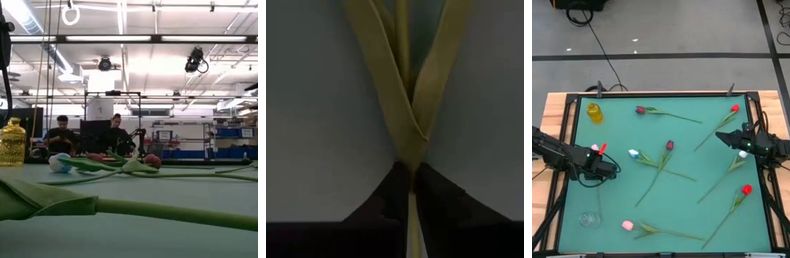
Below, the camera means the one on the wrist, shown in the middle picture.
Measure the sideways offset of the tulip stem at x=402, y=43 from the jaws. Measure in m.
0.006 m to the left
